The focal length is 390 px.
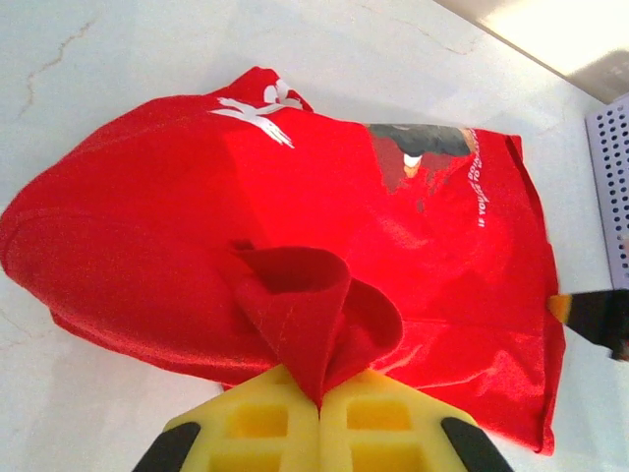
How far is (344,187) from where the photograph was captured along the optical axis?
294 mm

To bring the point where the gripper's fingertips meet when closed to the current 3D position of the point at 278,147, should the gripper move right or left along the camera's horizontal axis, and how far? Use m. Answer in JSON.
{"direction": "left", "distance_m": 0.025}

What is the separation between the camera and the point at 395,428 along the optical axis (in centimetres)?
7.2

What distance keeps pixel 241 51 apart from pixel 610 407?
2.109 ft

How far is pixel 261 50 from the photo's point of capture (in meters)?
0.363

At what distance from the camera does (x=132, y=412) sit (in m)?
0.254

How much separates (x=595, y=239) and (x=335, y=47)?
49.6cm

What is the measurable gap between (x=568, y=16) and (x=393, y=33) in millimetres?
281

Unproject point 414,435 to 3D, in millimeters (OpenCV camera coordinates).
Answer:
(16, 31, 60)

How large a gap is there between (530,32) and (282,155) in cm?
52.7

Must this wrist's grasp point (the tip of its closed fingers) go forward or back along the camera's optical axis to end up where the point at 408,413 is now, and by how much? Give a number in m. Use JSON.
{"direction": "back", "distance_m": 0.026}

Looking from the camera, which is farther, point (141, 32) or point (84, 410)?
point (141, 32)

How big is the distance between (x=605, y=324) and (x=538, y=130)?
0.312 meters

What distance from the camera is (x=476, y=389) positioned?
1.294 ft

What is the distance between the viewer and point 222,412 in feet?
0.220

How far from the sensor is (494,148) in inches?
19.20

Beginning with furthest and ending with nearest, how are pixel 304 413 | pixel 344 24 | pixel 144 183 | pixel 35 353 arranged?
pixel 344 24 → pixel 35 353 → pixel 144 183 → pixel 304 413

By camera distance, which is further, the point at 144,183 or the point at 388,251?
the point at 388,251

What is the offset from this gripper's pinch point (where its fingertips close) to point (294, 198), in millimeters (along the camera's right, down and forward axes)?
(-16, -61, 175)

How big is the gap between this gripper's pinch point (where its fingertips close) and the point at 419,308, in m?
0.302

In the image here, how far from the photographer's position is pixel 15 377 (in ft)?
0.753

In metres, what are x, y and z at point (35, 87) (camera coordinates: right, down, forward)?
(-0.194, -0.103, 0.266)

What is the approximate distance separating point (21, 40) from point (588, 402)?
2.313 ft

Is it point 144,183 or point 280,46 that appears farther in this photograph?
point 280,46

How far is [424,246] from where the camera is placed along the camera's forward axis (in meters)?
0.379

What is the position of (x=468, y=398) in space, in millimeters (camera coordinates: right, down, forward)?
(156, 166, 390)

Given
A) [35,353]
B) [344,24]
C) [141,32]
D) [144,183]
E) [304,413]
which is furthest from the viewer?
[344,24]
